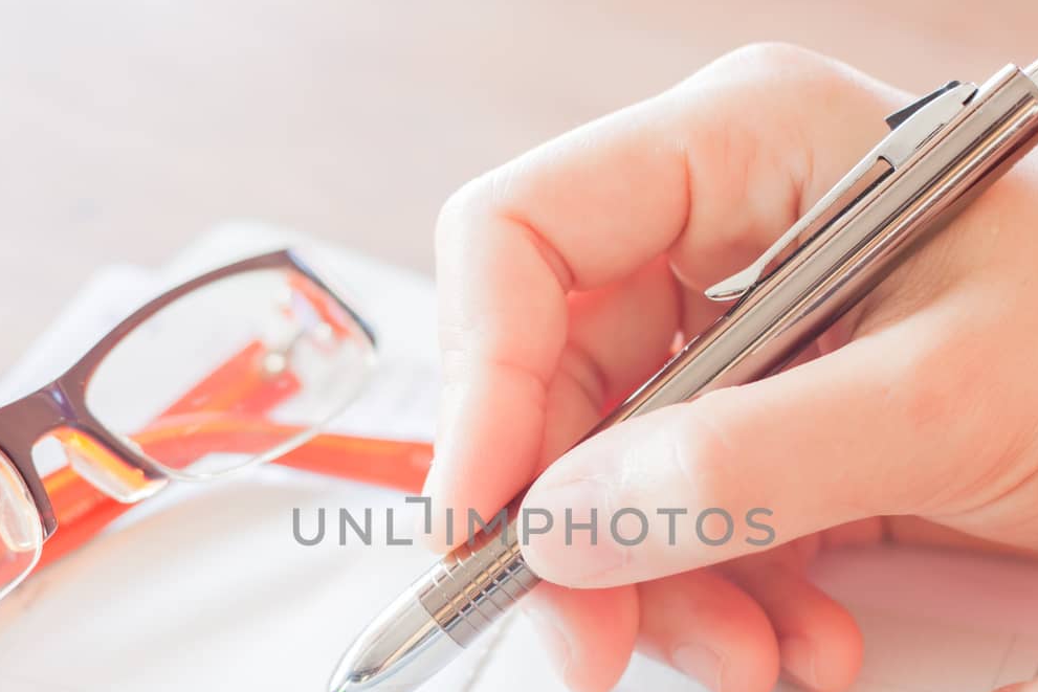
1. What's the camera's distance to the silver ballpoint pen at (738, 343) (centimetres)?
Measured from the camera, the silver ballpoint pen at (738, 343) is 28.8 centimetres away.
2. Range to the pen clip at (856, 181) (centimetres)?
From the lens, the pen clip at (856, 181) is about 28.7 centimetres away.
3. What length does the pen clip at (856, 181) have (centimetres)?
A ruler laid along the pen clip at (856, 181) would read about 4.2 centimetres.
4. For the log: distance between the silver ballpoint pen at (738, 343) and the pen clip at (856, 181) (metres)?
Measured in 3D, the distance from the silver ballpoint pen at (738, 343) to the pen clip at (856, 181) is 0.025 metres.
